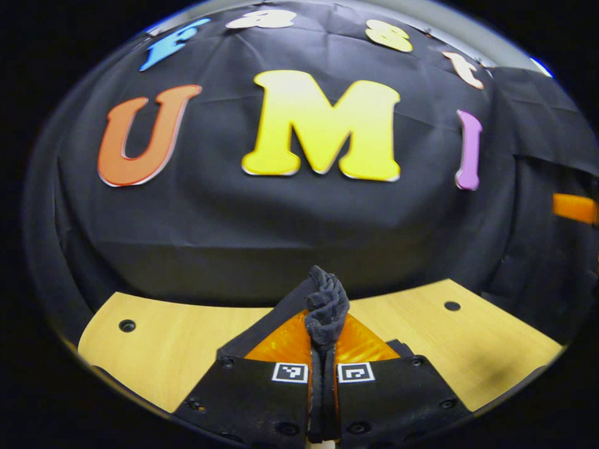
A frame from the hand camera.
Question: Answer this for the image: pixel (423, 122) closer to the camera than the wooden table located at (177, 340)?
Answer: No.

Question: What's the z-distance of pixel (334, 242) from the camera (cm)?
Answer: 43.9 cm.

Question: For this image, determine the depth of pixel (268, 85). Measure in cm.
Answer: 33.9 cm.

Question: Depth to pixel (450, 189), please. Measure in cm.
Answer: 43.5 cm.

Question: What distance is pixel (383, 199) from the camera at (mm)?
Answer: 424 mm.

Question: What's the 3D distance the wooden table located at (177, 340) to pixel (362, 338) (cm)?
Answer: 40.7 cm.

